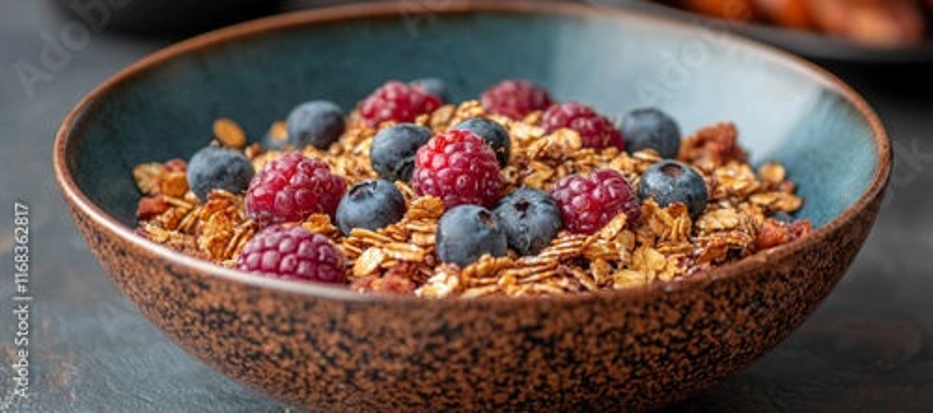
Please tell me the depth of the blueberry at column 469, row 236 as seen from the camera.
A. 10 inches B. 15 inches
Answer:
B.
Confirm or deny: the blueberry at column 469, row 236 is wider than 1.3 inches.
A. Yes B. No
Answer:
B.
